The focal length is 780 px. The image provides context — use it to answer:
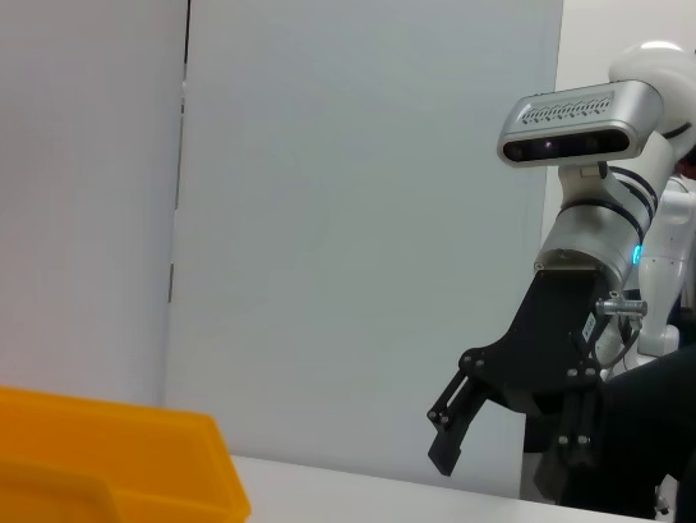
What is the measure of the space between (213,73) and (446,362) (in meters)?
0.406

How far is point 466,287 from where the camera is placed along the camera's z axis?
2.661 feet

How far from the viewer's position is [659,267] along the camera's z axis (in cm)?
181.3

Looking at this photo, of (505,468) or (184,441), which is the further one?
(505,468)

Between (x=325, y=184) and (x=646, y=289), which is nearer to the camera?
(x=325, y=184)

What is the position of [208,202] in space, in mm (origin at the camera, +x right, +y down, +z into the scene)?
(-156, -66, 870)

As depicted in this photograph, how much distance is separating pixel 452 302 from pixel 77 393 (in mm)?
379

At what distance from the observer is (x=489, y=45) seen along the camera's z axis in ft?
2.621

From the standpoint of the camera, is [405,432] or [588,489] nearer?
[405,432]

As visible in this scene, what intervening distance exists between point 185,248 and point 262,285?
9.9cm

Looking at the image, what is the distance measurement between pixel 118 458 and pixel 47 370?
0.510 feet

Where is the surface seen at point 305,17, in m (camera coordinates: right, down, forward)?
(-0.045, -0.264, 0.840)

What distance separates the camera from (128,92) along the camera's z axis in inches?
29.94

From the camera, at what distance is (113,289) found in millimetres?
765

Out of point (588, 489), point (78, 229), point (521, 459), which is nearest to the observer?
point (78, 229)

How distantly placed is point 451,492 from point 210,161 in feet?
1.436

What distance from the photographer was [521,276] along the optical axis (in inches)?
31.43

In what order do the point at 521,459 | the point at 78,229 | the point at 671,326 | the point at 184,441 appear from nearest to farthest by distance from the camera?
the point at 184,441, the point at 78,229, the point at 521,459, the point at 671,326

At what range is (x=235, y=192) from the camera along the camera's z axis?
33.97 inches

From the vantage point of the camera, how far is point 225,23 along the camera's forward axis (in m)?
0.860

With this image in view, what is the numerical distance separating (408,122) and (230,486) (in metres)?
0.435

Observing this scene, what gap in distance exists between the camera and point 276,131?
0.851 meters

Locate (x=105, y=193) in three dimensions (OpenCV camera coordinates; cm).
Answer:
(-22.9, -6.4, 73.5)
